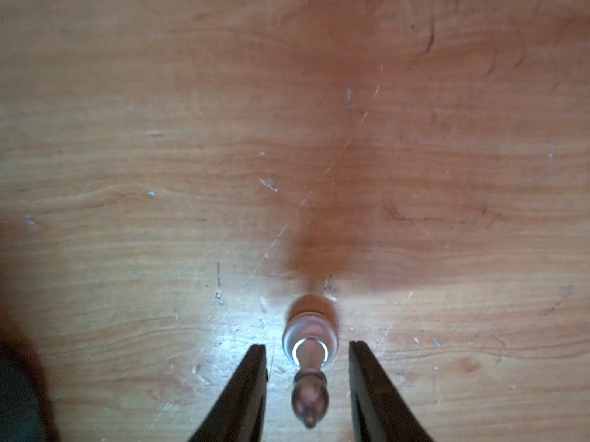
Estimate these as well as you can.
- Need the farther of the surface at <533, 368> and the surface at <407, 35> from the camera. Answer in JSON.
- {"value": "surface at <533, 368>"}
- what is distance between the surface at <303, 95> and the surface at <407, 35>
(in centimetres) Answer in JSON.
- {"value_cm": 4.5}
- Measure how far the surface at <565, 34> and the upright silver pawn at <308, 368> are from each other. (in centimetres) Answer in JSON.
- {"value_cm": 15.3}
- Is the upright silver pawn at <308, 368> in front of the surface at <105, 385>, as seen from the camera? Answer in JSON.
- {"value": true}
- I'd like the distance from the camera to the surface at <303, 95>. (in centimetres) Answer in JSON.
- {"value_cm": 9.9}
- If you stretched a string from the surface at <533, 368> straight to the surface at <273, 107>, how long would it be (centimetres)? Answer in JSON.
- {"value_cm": 16.8}
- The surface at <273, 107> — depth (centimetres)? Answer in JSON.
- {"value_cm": 10.0}
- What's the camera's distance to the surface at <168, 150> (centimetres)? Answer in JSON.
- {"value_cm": 10.7}
